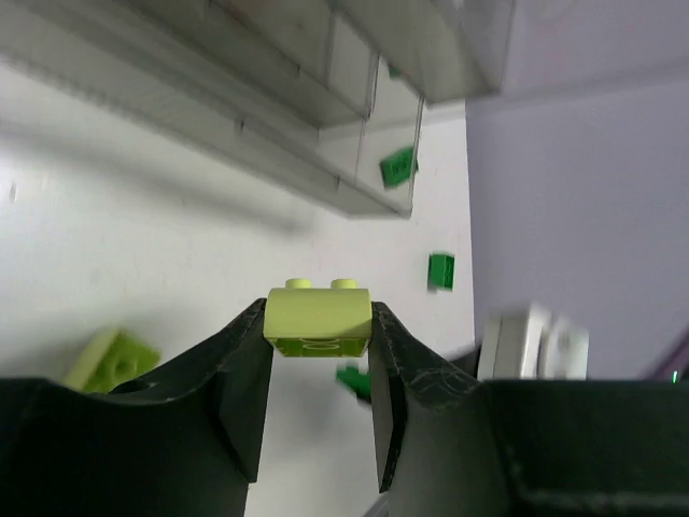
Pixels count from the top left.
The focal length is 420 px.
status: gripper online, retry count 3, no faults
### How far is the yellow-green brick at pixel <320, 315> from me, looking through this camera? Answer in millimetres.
127 millimetres

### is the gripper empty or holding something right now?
holding something

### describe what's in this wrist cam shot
A black two-finger gripper holds a yellow-green toy brick above a white surface, with another yellow-green brick, some small green pieces and a clear-sided container around it.

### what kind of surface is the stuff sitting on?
It's a plain white surface.

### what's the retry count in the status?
3 retries

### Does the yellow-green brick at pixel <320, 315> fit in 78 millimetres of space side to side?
Yes

